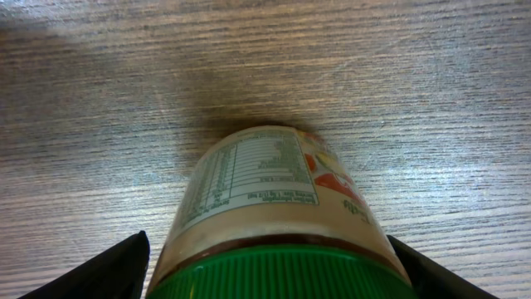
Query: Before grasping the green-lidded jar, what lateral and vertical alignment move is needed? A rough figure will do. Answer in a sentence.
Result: Relative to where the gripper currently aims, the green-lidded jar lies 3 mm right and 32 mm up.
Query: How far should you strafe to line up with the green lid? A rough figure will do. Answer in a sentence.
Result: Laterally, the green lid lies away from the gripper tips by 3 mm right.
